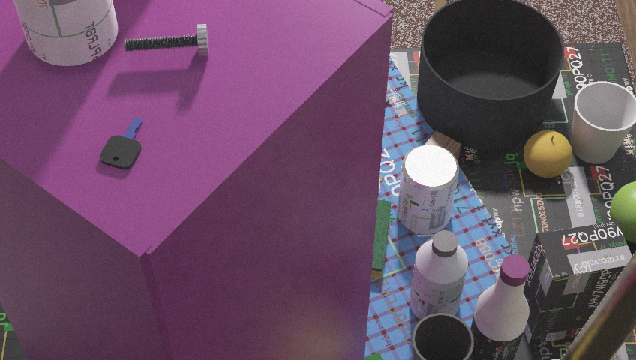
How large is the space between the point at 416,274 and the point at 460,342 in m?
0.097

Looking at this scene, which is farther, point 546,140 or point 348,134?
point 546,140

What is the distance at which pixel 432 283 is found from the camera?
125.3cm

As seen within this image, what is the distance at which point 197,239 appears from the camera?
28.63 inches

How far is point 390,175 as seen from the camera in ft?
4.816

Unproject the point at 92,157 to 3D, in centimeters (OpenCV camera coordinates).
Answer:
(-15.7, -1.6, 72.6)

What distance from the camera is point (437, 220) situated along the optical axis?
1384 mm

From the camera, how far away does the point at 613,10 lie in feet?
9.732

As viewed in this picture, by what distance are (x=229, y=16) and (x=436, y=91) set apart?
68.4 cm

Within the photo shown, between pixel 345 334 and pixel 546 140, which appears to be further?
pixel 546 140

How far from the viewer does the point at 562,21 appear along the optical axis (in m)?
2.942

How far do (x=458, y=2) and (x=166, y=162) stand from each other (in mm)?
883

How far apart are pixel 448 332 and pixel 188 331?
0.523 m

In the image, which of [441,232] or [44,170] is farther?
[441,232]

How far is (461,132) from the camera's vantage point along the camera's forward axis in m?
1.475

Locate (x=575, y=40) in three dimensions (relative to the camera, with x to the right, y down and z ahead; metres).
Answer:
(0.718, -0.390, 2.899)

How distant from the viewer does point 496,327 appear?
116.9cm
